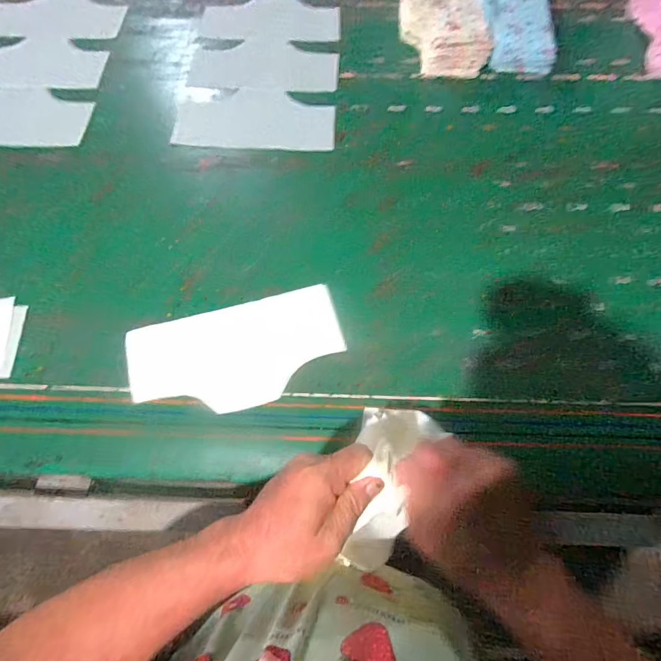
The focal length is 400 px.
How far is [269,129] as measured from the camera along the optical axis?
2.758 ft

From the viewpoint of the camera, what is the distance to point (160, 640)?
1.010 ft

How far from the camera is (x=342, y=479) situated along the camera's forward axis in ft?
1.058

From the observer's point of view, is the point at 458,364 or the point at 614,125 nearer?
the point at 458,364

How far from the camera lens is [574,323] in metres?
0.645

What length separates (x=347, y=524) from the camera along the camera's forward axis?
1.052 ft

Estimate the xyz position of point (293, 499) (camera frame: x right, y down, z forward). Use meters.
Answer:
(-0.029, 0.132, 0.316)

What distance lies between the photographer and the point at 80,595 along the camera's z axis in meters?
0.317

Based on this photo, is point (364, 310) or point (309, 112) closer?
point (364, 310)

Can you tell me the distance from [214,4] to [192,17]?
70mm

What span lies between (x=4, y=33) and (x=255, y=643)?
1.417 metres

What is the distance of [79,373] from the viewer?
2.092 ft

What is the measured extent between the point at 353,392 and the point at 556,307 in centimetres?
35.8

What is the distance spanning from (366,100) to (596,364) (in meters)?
0.686

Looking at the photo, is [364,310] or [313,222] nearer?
[364,310]

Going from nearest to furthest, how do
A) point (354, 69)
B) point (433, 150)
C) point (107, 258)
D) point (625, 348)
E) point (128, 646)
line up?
point (128, 646) < point (625, 348) < point (107, 258) < point (433, 150) < point (354, 69)

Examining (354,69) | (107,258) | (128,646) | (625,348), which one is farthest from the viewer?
(354,69)

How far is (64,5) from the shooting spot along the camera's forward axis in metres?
1.003

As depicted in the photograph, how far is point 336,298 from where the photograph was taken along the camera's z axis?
0.665 metres

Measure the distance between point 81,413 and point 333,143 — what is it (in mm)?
674

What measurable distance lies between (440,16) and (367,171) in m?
0.411

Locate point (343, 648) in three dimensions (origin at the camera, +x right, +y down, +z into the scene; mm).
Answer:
(10, 231, 293)

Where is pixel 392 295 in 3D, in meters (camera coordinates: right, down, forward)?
(0.101, -0.057, 0.659)
